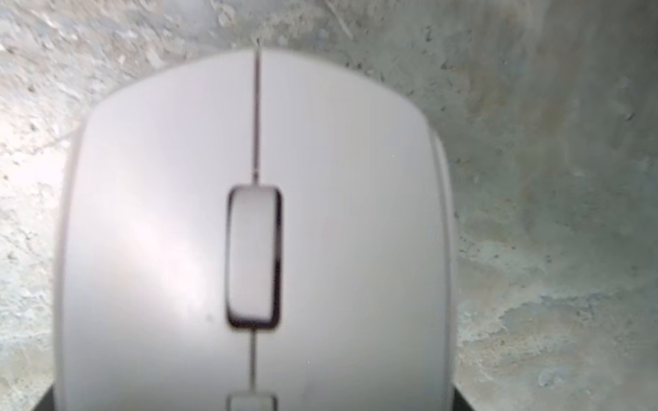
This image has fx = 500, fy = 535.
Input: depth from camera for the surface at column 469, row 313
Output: about 0.17 m
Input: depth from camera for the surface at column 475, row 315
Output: about 0.17 m
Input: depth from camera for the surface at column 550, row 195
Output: about 0.16 m
